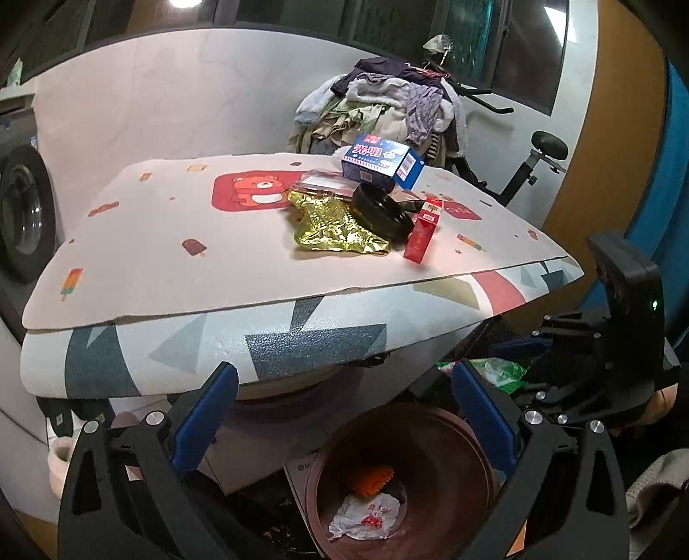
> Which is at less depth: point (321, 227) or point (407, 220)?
Point (321, 227).
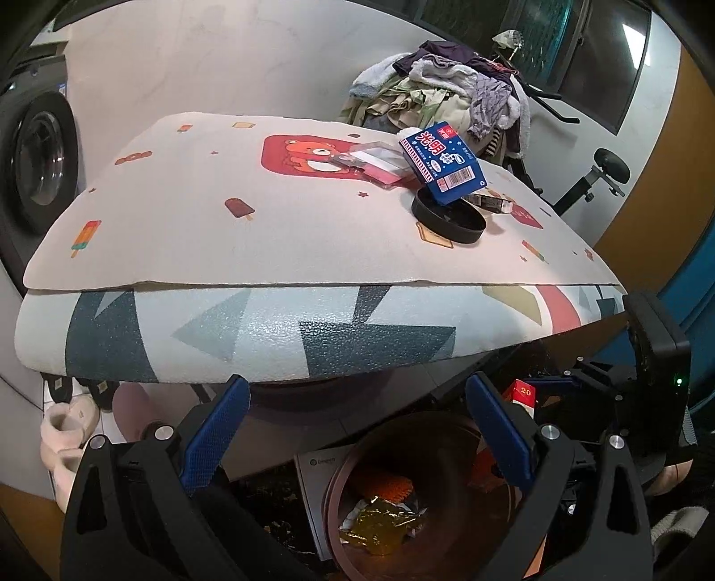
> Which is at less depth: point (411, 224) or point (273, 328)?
Point (273, 328).
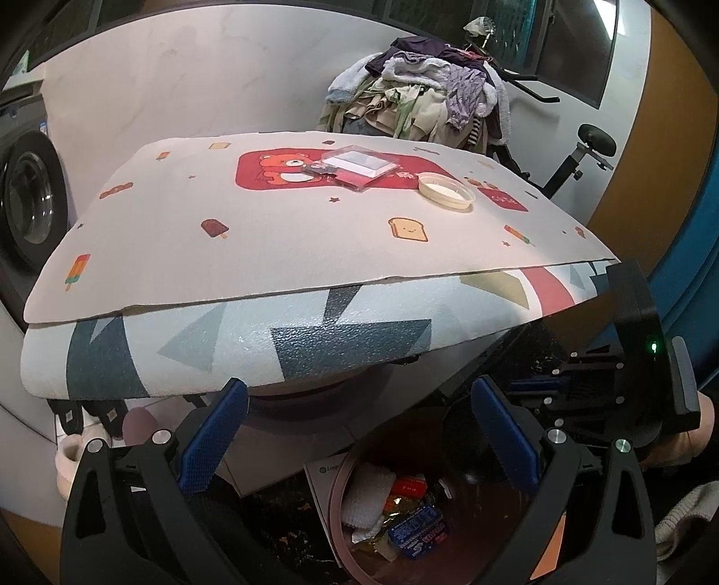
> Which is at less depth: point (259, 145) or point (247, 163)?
Point (247, 163).
